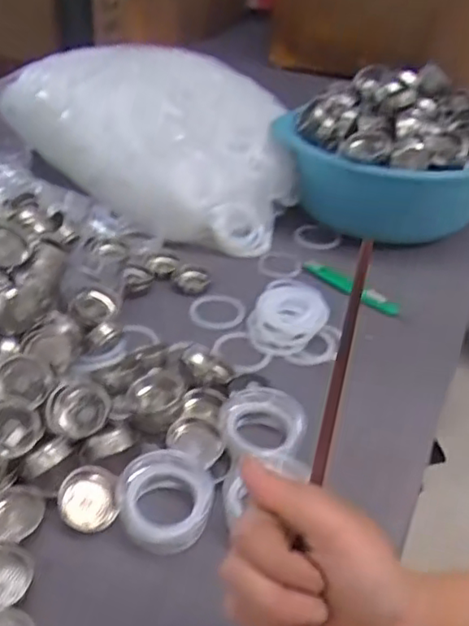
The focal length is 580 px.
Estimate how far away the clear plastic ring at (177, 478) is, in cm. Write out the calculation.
Edge pixels: (165, 449), (165, 554)
Physical size ~ 7.8 cm
Size in pixels = 554 - 449 = 105 px
Depth = focal length * physical size / size in pixels = 580 * 7.8 / 105 = 43.1 cm
